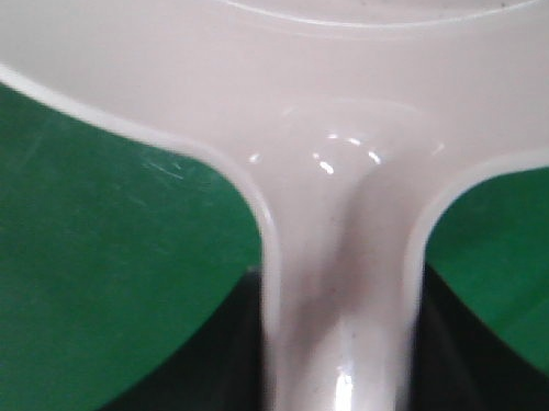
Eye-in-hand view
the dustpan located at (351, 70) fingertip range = 6.0 centimetres
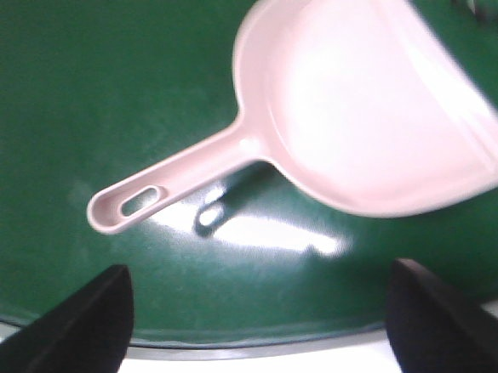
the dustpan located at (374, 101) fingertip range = 26.3 centimetres
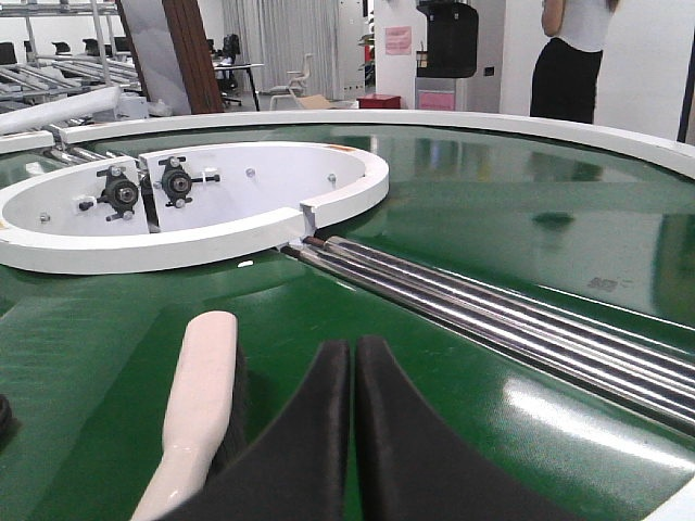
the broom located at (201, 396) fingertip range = 21.5 centimetres
